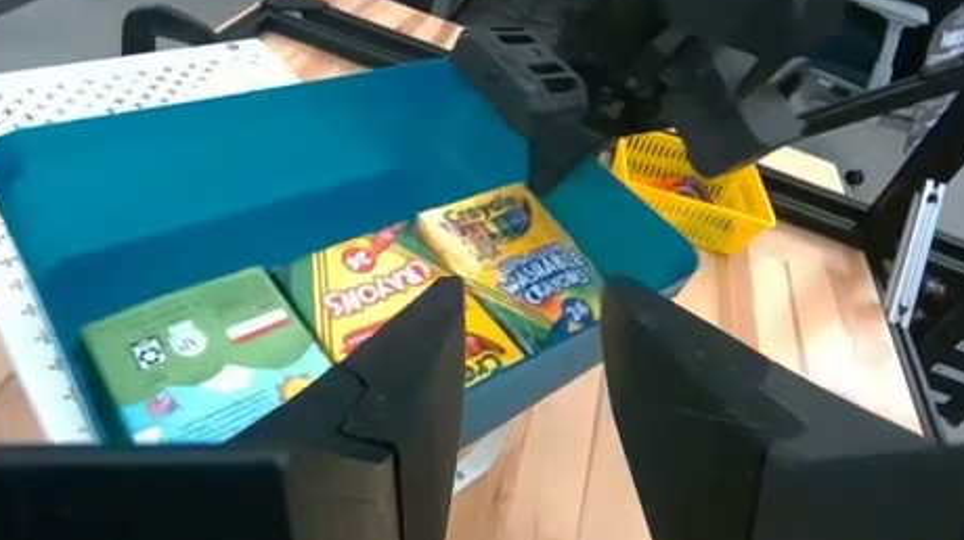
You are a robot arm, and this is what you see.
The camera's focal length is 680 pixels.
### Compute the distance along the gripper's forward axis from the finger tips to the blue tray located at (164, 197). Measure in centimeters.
19.5cm

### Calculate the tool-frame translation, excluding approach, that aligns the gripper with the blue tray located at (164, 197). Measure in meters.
left: 0.156m; down: 0.057m

